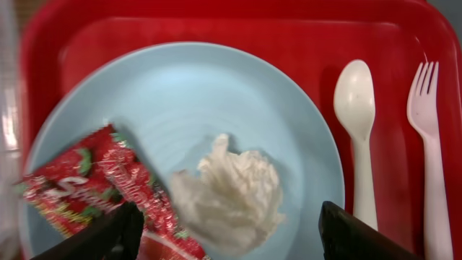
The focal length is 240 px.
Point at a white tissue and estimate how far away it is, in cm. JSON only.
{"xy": [227, 202], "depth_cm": 15.4}
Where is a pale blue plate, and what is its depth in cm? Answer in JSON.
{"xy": [182, 92], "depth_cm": 15.3}
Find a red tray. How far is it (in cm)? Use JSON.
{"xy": [307, 35], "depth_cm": 17.5}
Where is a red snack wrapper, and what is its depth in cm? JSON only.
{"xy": [68, 188], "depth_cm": 12.6}
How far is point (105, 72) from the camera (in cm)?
13.4
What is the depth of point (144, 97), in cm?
14.9
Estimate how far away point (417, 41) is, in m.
0.19
